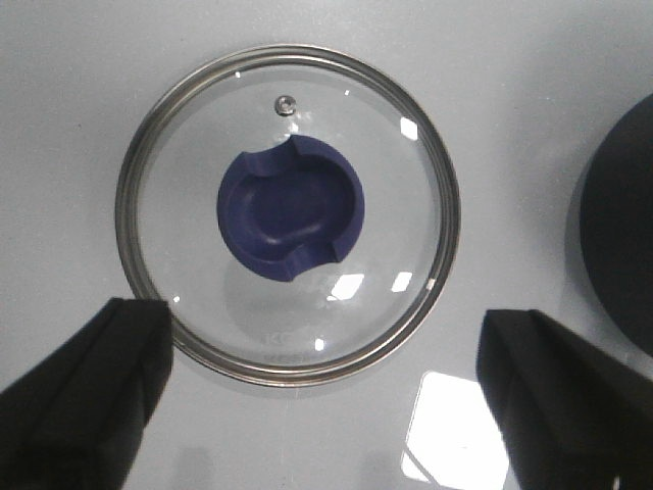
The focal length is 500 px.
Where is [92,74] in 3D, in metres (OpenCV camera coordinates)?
(-0.121, -0.076, 0.259)

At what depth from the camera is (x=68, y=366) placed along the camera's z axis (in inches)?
3.21

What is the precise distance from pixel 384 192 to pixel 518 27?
118 millimetres

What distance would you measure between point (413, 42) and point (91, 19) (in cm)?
16.9

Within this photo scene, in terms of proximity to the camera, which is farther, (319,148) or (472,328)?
(472,328)

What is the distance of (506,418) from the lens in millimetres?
91

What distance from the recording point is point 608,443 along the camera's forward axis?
0.232 ft

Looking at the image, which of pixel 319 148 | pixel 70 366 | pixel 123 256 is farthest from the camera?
pixel 123 256

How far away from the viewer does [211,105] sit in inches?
10.33

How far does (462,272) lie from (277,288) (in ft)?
0.326

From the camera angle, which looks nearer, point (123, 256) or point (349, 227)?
point (349, 227)

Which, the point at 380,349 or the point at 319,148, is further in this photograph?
the point at 380,349

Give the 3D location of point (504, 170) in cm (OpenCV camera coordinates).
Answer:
(9.6, -2.8, 27.2)

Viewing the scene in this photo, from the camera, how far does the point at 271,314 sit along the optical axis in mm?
260

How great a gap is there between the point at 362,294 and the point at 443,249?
4.9cm

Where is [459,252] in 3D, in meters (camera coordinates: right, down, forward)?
(0.071, 0.016, 0.269)

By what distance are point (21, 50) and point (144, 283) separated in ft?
0.442

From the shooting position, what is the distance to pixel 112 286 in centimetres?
25.5

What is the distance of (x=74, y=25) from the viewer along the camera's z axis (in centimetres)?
26.0

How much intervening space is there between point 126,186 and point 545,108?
0.226 metres

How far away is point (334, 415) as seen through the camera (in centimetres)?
26.1

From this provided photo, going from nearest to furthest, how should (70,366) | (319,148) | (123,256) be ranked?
1. (70,366)
2. (319,148)
3. (123,256)

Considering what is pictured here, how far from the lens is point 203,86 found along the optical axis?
0.860ft
